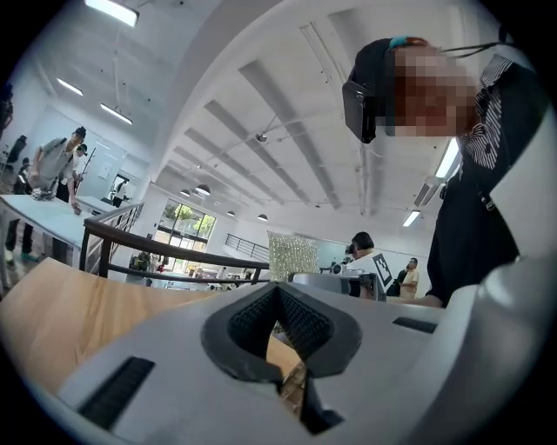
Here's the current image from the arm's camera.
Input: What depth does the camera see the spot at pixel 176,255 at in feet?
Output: 2.8 ft
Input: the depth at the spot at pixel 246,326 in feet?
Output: 0.2 ft
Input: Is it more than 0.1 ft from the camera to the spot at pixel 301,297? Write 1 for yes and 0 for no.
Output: 1
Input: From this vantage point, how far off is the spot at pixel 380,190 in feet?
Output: 12.8 ft
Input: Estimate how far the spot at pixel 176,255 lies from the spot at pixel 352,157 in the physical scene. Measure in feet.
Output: 14.1 ft
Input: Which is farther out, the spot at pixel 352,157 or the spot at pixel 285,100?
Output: the spot at pixel 352,157
